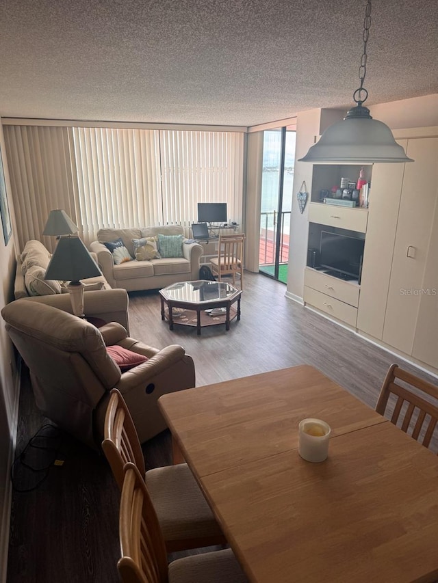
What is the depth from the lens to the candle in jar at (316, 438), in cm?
146.7
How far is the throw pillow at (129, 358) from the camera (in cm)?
269.7
